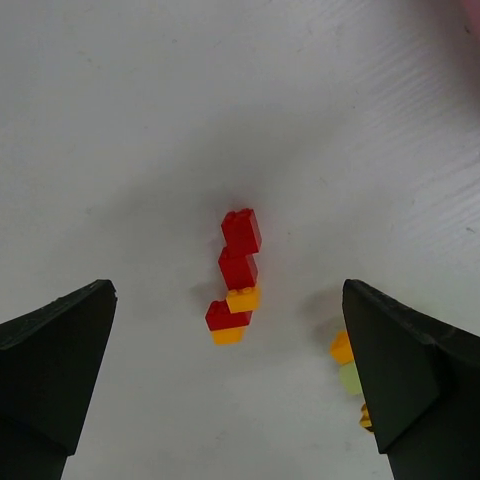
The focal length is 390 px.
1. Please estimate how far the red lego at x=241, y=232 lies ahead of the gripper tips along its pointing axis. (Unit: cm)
5.3 centimeters.
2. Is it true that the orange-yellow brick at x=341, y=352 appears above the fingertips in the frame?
No.
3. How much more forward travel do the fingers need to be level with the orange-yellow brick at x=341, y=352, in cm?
0.7 centimeters.
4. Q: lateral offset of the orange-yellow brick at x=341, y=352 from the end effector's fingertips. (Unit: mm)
61 millimeters right.
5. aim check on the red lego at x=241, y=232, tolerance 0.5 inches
No.
